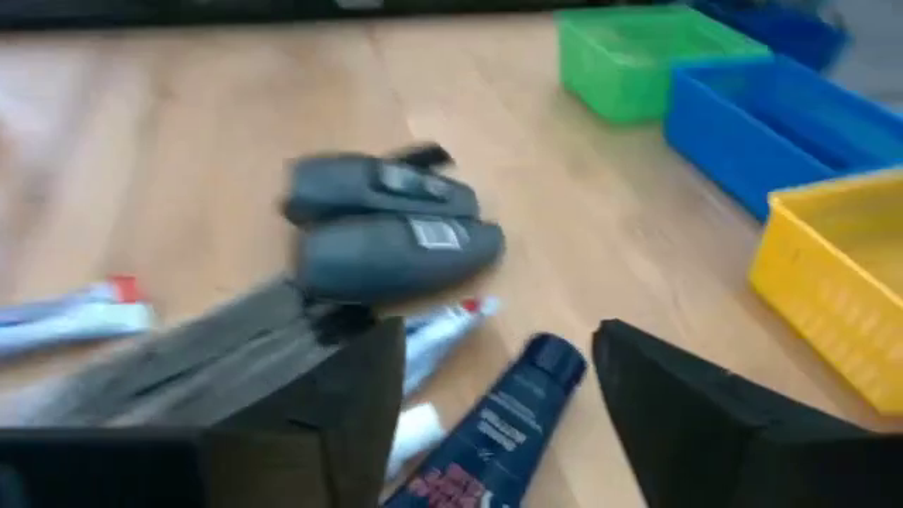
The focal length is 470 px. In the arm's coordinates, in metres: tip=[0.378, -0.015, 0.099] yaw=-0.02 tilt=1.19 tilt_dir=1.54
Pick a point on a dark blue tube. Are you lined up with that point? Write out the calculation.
Dark blue tube: at (493, 415)
Going straight down, the gripper lands at: (472, 484)
Gap right in the image ≈ 0.008 m
Gap up in the image ≈ 0.026 m
Image right, in the arm's axes = (cos(yaw), sin(yaw)) = (cos(-0.02), sin(-0.02)) = (1.000, -0.020)
Image up, in the arm's axes = (-sin(yaw), cos(yaw)) = (0.020, 1.000)
Move = gap right × image right + gap up × image up = 0.008 × (1.000, -0.020) + 0.026 × (0.020, 1.000) = (0.009, 0.026) m
Goal = tip + move = (0.378, -0.015) + (0.009, 0.026) = (0.387, 0.011) m
Length of the move = √(0.009² + 0.026²) = 0.028 m
Lined up (within 0.02 m)? 0.028 ≥ 0.02, so no
